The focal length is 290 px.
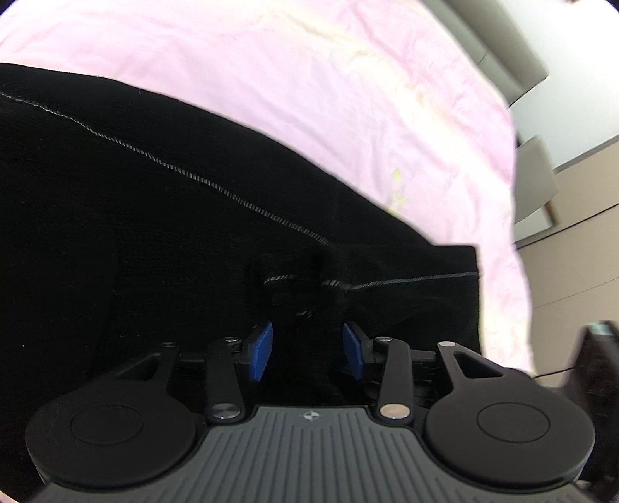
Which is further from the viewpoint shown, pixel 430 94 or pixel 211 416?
pixel 430 94

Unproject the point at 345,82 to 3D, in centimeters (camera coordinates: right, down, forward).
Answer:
(5.4, -26.3, 36.7)

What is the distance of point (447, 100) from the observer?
26.24 inches

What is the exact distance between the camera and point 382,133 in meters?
0.376

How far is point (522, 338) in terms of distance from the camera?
0.535 meters

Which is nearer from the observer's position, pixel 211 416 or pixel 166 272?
pixel 211 416

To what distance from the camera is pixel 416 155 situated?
0.426 meters

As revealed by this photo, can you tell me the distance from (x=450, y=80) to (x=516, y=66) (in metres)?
0.659

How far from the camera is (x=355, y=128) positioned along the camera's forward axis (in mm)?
336

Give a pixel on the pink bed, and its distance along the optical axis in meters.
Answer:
(348, 77), 0.378 meters

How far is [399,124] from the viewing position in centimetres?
42.6

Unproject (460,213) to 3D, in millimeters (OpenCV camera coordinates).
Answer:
(278, -84, 471)

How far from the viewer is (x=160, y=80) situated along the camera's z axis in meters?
0.202

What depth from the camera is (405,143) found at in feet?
1.359

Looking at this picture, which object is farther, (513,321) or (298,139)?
(513,321)

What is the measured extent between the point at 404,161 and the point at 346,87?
139 millimetres

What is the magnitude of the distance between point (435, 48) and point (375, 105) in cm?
59.5

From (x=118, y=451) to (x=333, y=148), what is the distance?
312 mm
